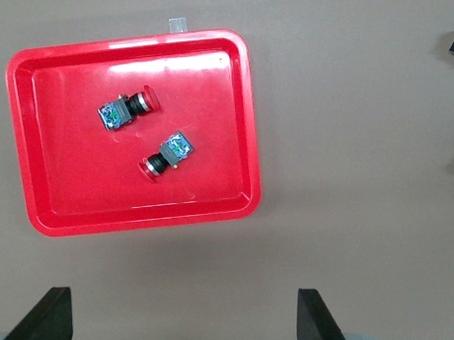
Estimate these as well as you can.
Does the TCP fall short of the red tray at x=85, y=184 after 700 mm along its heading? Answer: Nope.
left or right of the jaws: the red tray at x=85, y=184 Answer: From what I can see, left.
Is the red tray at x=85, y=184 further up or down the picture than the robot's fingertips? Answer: The red tray at x=85, y=184 is further up in the picture.
